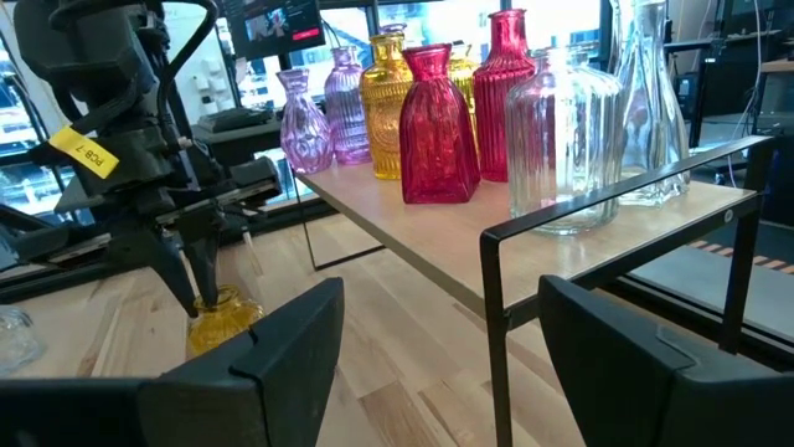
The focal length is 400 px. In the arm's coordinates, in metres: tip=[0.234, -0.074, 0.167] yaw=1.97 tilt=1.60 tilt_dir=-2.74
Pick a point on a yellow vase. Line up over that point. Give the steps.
Yellow vase: pixel (387, 78)
Going straight down, the gripper lands: below the picture
Gap right in the picture ≈ -0.019 m
Gap up in the picture ≈ 0.282 m
Picture right, in the arm's axes = (cos(yaw), sin(yaw)) = (cos(1.97), sin(1.97)) = (-0.389, 0.921)
Picture up, in the arm's axes = (-sin(yaw), cos(yaw)) = (-0.921, -0.389)
Move = gap right · picture right + gap up · picture up = -0.019 · (-0.389, 0.921) + 0.282 · (-0.921, -0.389) = (-0.252, -0.127) m
Target = tip + move = (0.234, -0.074) + (-0.252, -0.127) = (-0.018, -0.201) m
Distance to move = √((-0.252)² + (-0.127)²) = 0.282 m
Lined up to begin with (within 0.02 m)? 0.282 ≥ 0.02, so no
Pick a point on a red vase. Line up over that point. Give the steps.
Red vase: pixel (439, 168)
Going straight down, the gripper lands: below the picture
Gap right in the picture ≈ 0.014 m
Gap up in the picture ≈ 0.195 m
Picture right, in the arm's axes = (cos(yaw), sin(yaw)) = (cos(1.97), sin(1.97)) = (-0.389, 0.921)
Picture up, in the arm's axes = (-sin(yaw), cos(yaw)) = (-0.921, -0.389)
Move = gap right · picture right + gap up · picture up = 0.014 · (-0.389, 0.921) + 0.195 · (-0.921, -0.389) = (-0.185, -0.063) m
Target = tip + move = (0.234, -0.074) + (-0.185, -0.063) = (0.049, -0.137) m
Distance to move = √((-0.185)² + (-0.063)²) = 0.195 m
Lined up to begin with (within 0.02 m)? 0.195 ≥ 0.02, so no
